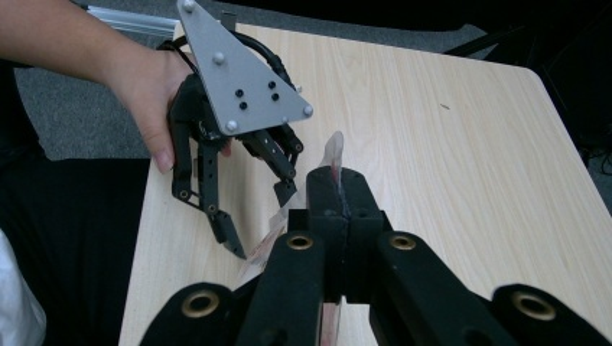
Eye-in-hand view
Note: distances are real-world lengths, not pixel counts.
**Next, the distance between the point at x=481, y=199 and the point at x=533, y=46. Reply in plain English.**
Around 117.7 centimeters, point to point.

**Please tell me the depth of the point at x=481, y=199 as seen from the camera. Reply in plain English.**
Maybe 39.4 centimeters.

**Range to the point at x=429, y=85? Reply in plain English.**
46.5 centimeters or so.

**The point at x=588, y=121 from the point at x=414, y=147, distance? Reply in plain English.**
It's about 131.6 centimeters.

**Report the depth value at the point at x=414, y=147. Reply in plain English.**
I'd estimate 40.6 centimeters.

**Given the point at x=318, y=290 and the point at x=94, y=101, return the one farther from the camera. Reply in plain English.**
Probably the point at x=94, y=101.

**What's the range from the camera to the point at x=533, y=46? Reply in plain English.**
Approximately 120.8 centimeters.

